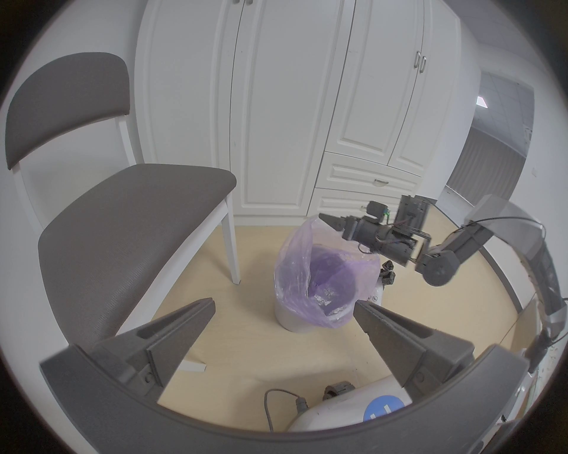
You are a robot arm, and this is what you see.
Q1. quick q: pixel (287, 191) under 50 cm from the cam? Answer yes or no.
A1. no

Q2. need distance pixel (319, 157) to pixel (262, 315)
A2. 68.4 cm

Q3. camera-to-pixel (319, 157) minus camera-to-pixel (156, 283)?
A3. 48.7 cm

